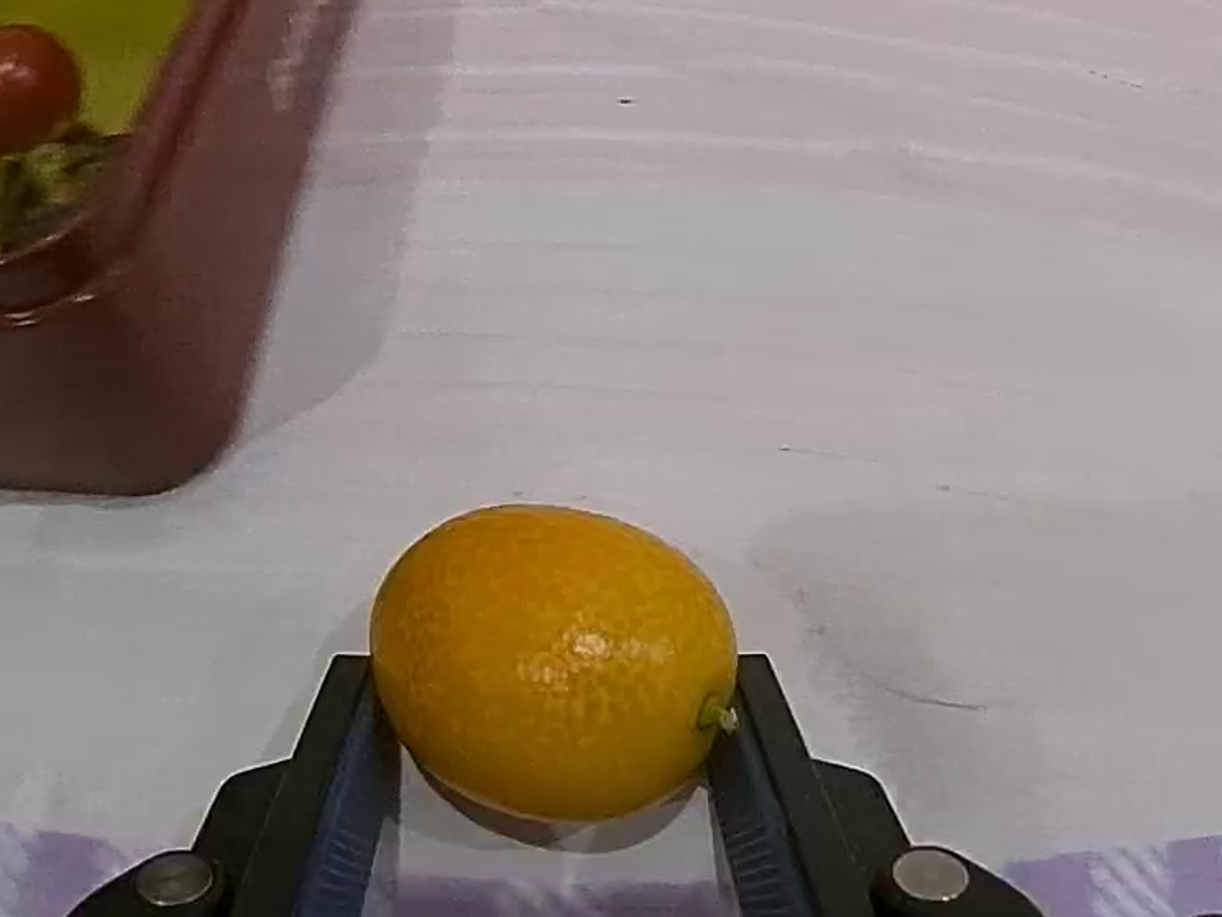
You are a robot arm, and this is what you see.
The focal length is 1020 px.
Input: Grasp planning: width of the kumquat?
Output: 1.6 in or so.
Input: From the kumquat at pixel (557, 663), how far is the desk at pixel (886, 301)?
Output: About 3.7 in.
